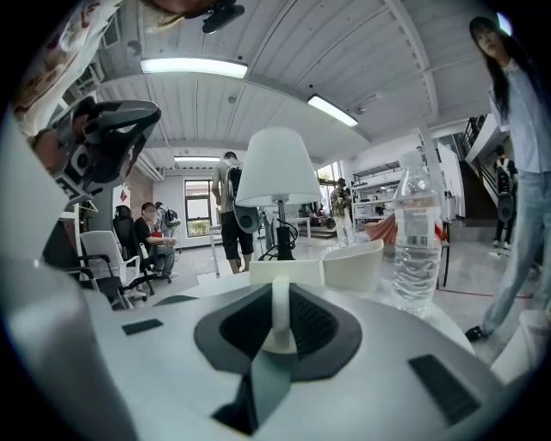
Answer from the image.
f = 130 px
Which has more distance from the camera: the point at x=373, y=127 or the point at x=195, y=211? The point at x=195, y=211.
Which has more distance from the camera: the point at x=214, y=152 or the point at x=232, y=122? The point at x=214, y=152.
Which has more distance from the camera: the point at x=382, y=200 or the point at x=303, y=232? The point at x=303, y=232.
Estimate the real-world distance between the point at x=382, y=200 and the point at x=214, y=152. Around 467 centimeters.
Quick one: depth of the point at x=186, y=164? Around 372 centimeters.
